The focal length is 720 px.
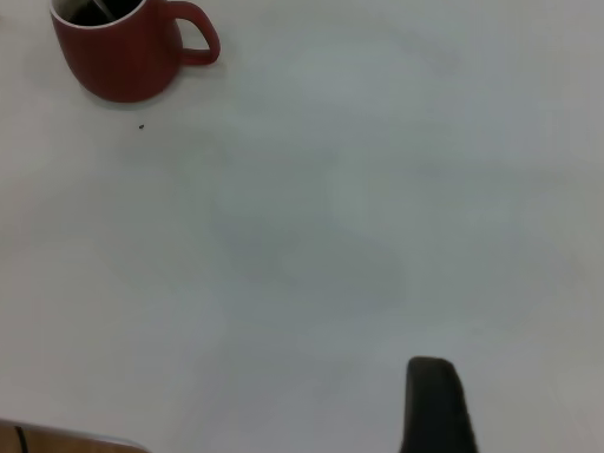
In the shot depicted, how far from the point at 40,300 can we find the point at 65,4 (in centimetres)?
22.8

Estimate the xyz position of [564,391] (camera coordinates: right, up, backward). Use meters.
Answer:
(0.171, -0.107, -0.474)

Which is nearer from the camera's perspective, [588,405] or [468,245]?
[588,405]

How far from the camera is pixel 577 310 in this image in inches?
19.69

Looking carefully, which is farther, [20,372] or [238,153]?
[238,153]

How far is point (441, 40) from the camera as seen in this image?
0.62 meters

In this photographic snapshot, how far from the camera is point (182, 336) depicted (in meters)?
0.50

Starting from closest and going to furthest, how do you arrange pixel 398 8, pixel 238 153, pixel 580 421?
pixel 580 421
pixel 238 153
pixel 398 8

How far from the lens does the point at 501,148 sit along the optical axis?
568 mm

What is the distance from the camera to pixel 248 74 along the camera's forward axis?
615 millimetres

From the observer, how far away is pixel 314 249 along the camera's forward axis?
0.53 meters

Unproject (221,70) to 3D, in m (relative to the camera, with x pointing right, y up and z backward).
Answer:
(-0.070, 0.136, -0.619)

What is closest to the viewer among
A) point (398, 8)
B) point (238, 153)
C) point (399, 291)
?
point (399, 291)

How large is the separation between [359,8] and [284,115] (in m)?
0.14

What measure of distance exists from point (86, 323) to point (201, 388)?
97 mm

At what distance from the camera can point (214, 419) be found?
47.4 cm

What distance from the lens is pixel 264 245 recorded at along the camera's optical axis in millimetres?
535

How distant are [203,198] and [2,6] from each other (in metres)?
0.29

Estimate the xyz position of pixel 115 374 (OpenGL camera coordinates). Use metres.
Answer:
(-0.126, -0.100, -0.492)

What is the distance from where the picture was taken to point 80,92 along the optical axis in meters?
0.61

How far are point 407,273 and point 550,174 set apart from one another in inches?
5.58

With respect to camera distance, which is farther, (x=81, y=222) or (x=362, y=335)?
(x=81, y=222)

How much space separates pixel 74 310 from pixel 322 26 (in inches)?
12.75
